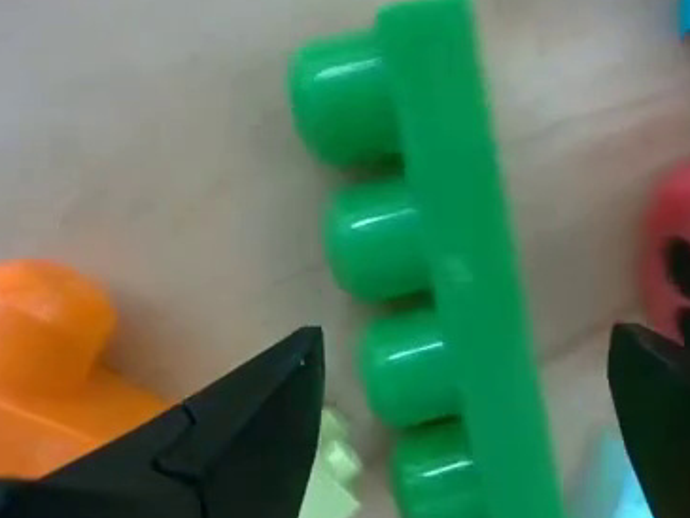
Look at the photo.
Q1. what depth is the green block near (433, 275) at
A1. 12.4 centimeters

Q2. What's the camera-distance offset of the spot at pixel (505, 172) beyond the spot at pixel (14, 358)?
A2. 3.2 centimeters

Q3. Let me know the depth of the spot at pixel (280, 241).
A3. 15.0 centimeters

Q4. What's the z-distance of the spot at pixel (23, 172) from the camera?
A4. 14.0 centimeters

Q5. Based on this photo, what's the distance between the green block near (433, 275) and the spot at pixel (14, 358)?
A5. 8.1 centimeters

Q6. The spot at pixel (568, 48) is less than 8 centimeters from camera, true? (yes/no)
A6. no

